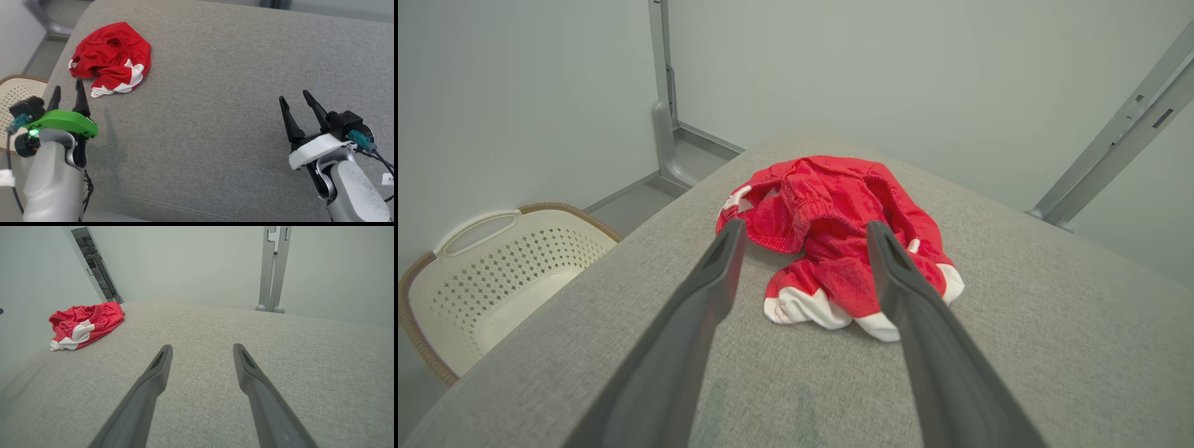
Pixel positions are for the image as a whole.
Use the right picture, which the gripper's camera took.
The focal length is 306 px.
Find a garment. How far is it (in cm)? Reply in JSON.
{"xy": [834, 218], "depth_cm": 19.7}
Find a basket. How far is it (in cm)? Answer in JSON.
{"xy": [491, 273], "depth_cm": 46.7}
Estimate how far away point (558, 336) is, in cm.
18.3
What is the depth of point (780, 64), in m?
0.704
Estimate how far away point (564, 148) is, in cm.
49.8
